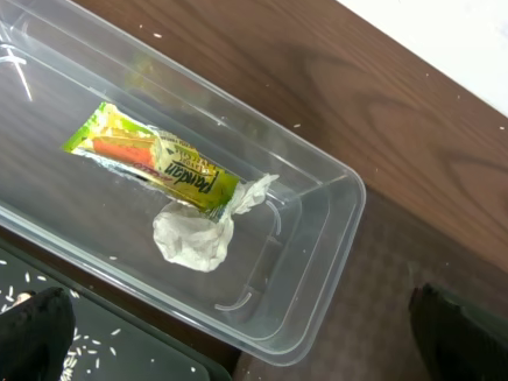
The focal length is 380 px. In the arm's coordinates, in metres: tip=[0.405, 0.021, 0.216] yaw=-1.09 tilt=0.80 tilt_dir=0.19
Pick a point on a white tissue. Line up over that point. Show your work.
White tissue: at (191, 237)
Where the gripper would land: (159, 295)
Error right in the image: about 0.020 m
Error up in the image: about 0.043 m
Image right, in the arm's axes = (cos(yaw), sin(yaw)) = (cos(-1.09), sin(-1.09)) = (0.462, -0.887)
Image up, in the arm's axes = (-sin(yaw), cos(yaw)) = (0.887, 0.462)
Move = error right * image right + error up * image up = 0.020 * (0.462, -0.887) + 0.043 * (0.887, 0.462) = (0.047, 0.002) m
Goal = tip + move = (0.405, 0.021) + (0.047, 0.002) = (0.452, 0.023) m
Length of the move = sqrt(0.047^2 + 0.002^2) = 0.047 m
Lined up before moving (within 0.02 m)? 0.047 >= 0.02, so no
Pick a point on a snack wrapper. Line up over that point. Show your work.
Snack wrapper: at (128, 146)
Where the gripper would land: (159, 295)
Error right in the image: about -0.033 m
Error up in the image: about 0.113 m
Image right, in the arm's axes = (cos(yaw), sin(yaw)) = (cos(-1.09), sin(-1.09)) = (0.462, -0.887)
Image up, in the arm's axes = (-sin(yaw), cos(yaw)) = (0.887, 0.462)
Move = error right * image right + error up * image up = -0.033 * (0.462, -0.887) + 0.113 * (0.887, 0.462) = (0.085, 0.081) m
Goal = tip + move = (0.405, 0.021) + (0.085, 0.081) = (0.490, 0.102) m
Length of the move = sqrt(0.085^2 + 0.081^2) = 0.117 m
Lined up before moving (within 0.02 m)? 0.117 >= 0.02, so no
